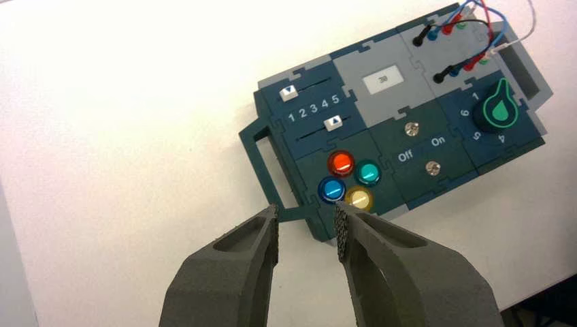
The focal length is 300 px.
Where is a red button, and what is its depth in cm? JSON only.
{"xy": [341, 160], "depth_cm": 34.0}
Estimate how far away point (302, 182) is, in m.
0.342
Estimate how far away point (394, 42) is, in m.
0.378
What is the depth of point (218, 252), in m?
0.087
